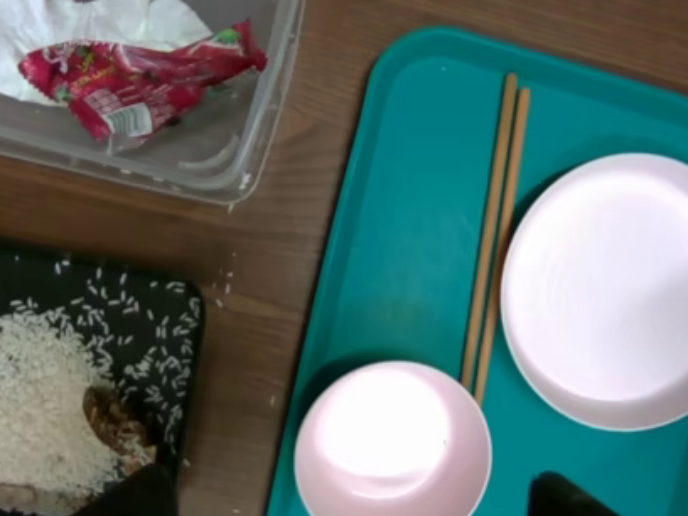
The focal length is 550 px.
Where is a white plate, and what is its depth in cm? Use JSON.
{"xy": [631, 274], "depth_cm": 38.2}
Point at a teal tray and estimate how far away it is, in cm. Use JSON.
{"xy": [395, 280], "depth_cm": 36.8}
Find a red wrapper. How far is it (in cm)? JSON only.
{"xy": [125, 86], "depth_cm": 29.4}
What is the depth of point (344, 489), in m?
0.359
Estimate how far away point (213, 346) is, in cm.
36.1
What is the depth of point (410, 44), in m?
0.350
